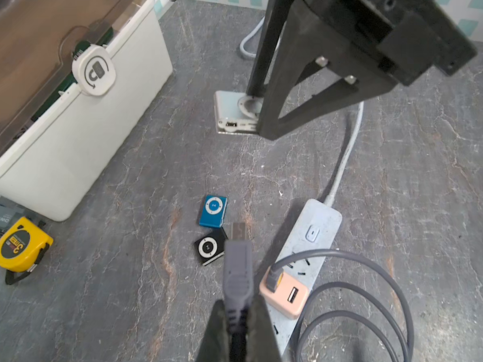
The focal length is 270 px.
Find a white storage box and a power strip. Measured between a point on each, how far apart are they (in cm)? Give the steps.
White storage box: at (47, 169), depth ≈ 32.3 cm
Power strip: at (317, 225), depth ≈ 31.0 cm
Gap across the image ≈ 32.3 cm
Depth gap = 32.3 - 31.0 = 1.3 cm
Total distance = √(gap across the image² + depth gap²) = √(32.3² + 1.3²) = 32.3 cm
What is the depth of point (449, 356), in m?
0.259
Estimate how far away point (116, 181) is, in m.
0.407
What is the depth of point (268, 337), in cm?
7.4
